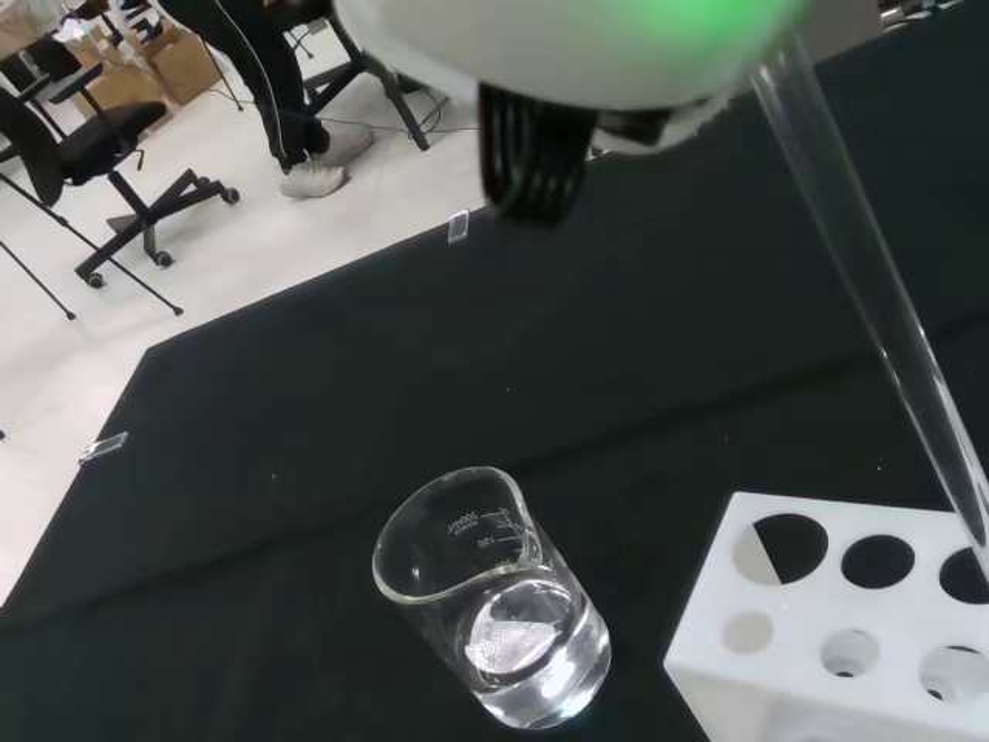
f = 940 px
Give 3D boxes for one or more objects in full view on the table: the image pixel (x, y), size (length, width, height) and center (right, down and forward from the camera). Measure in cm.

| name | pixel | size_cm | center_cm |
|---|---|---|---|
| glass beaker | [464, 560] | [6.7, 6.6, 9.8] | [0.2, 9.9, 40.0] |

